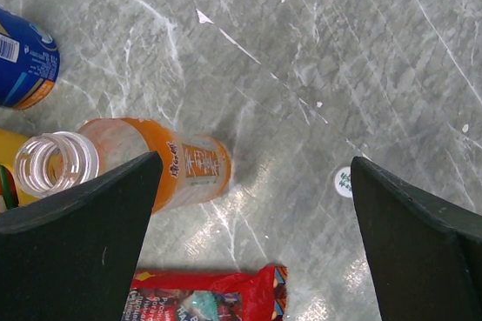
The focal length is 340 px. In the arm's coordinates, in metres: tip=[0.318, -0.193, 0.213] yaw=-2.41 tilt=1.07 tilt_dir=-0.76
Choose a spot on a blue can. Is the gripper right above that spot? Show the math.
Blue can: pixel (21, 68)
Spot straight below the gripper: (288, 176)
Offset right in the picture ≈ -0.273 m
Offset up in the picture ≈ 0.104 m
Picture right, in the arm's axes = (cos(yaw), sin(yaw)) = (cos(-2.41), sin(-2.41)) = (-0.744, -0.668)
Picture up, in the arm's axes = (-sin(yaw), cos(yaw)) = (0.668, -0.744)
Move = offset right × picture right + offset up × picture up = -0.273 × (-0.744, -0.668) + 0.104 × (0.668, -0.744) = (0.273, 0.105) m
New position = tip + move = (0.318, -0.193) + (0.273, 0.105) = (0.591, -0.088) m
Length of the move = √(0.273² + 0.105²) = 0.292 m
Lined up (within 0.02 m)? 0.292 ≥ 0.02, so no
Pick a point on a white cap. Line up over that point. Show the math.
White cap: pixel (342, 181)
Spot straight below the gripper: (288, 176)
Offset right in the picture ≈ 0.052 m
Offset up in the picture ≈ -0.005 m
Picture right, in the arm's axes = (cos(yaw), sin(yaw)) = (cos(-2.41), sin(-2.41)) = (-0.744, -0.668)
Picture up, in the arm's axes = (-sin(yaw), cos(yaw)) = (0.668, -0.744)
Move = offset right × picture right + offset up × picture up = 0.052 × (-0.744, -0.668) + (-0.005) × (0.668, -0.744) = (-0.042, -0.031) m
New position = tip + move = (0.318, -0.193) + (-0.042, -0.031) = (0.276, -0.224) m
Length of the move = √((-0.042)² + (-0.031)²) = 0.052 m
Lined up already (within 0.02 m)? 0.052 ≥ 0.02, so no
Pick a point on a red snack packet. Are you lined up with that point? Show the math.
Red snack packet: pixel (208, 298)
Spot straight below the gripper: (288, 176)
Offset right in the picture ≈ -0.070 m
Offset up in the picture ≈ -0.113 m
Picture right, in the arm's axes = (cos(yaw), sin(yaw)) = (cos(-2.41), sin(-2.41)) = (-0.744, -0.668)
Picture up, in the arm's axes = (-sin(yaw), cos(yaw)) = (0.668, -0.744)
Move = offset right × picture right + offset up × picture up = -0.070 × (-0.744, -0.668) + (-0.113) × (0.668, -0.744) = (-0.023, 0.131) m
New position = tip + move = (0.318, -0.193) + (-0.023, 0.131) = (0.295, -0.062) m
Length of the move = √((-0.023)² + 0.131²) = 0.133 m
Lined up (within 0.02 m)? 0.133 ≥ 0.02, so no
